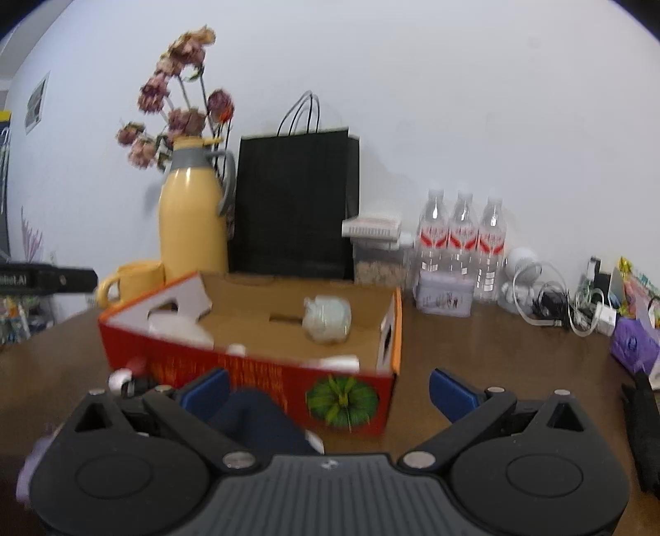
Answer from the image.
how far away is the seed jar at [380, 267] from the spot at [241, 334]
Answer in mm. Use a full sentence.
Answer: A string stretched from the spot at [241, 334] to the seed jar at [380, 267] would measure 273 millimetres.
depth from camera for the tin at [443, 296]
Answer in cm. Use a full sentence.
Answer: The distance from the camera to the tin at [443, 296] is 52.7 centimetres.
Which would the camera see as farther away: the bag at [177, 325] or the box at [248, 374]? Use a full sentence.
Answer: Comparing the bag at [177, 325] with the box at [248, 374], the object at greater depth is the bag.
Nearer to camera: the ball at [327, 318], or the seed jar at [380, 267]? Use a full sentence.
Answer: In the depth comparison of the ball at [327, 318] and the seed jar at [380, 267], the closer one is the ball.
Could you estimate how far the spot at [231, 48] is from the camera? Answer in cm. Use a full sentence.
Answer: The range from the camera to the spot at [231, 48] is 60.0 centimetres.
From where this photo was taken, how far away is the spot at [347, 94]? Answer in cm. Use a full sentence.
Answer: The spot at [347, 94] appears at a camera distance of 58.0 centimetres.
